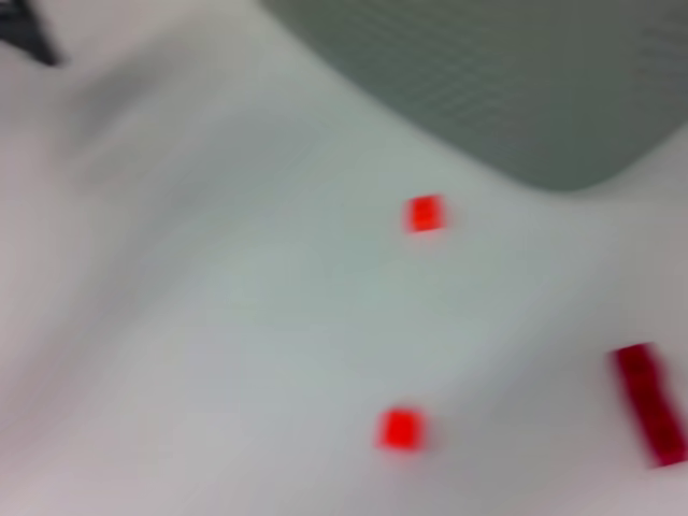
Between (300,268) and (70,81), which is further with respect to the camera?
(70,81)

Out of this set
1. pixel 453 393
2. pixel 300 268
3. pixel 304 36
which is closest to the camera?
pixel 453 393

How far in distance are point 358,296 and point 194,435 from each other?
11.0 centimetres

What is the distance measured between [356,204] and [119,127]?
20.9cm

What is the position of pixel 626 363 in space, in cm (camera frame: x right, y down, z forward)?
(12.0, 4.5, 28.6)

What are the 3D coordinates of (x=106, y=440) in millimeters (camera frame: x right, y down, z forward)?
(-130, 95, 350)

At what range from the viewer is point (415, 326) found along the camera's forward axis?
325mm

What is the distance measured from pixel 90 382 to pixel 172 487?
8.8cm

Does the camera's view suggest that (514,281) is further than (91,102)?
No

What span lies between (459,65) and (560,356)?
0.453 feet

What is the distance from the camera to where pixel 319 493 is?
30.0 centimetres

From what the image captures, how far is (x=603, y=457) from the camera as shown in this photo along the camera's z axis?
270mm

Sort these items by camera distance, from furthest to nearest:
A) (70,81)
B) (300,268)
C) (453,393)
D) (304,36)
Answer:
(70,81) → (304,36) → (300,268) → (453,393)

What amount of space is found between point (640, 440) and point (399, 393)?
10.4 centimetres

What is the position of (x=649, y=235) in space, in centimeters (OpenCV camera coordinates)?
(14.1, -1.2, 31.0)

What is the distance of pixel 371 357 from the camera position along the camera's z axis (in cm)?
32.5

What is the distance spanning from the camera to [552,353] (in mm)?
298

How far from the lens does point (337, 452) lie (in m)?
0.31

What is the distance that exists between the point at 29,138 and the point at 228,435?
1.029 feet

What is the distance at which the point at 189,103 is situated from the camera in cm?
46.4

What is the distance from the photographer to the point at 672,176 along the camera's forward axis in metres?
0.32

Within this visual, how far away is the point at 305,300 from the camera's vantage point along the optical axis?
0.35 meters

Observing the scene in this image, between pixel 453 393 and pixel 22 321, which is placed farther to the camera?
pixel 22 321
